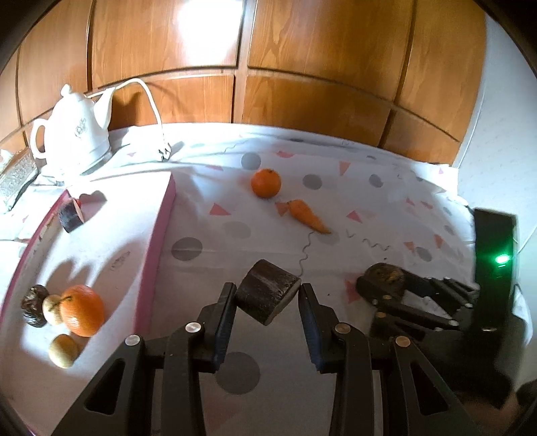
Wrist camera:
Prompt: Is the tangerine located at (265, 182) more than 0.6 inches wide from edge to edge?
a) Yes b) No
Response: a

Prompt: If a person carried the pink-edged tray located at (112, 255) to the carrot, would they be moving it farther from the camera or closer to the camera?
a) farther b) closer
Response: a

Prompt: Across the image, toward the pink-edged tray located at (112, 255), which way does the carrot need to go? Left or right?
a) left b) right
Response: a

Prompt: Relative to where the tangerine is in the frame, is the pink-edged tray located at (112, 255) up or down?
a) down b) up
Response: a

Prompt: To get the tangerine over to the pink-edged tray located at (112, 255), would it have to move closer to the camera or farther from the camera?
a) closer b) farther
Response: a

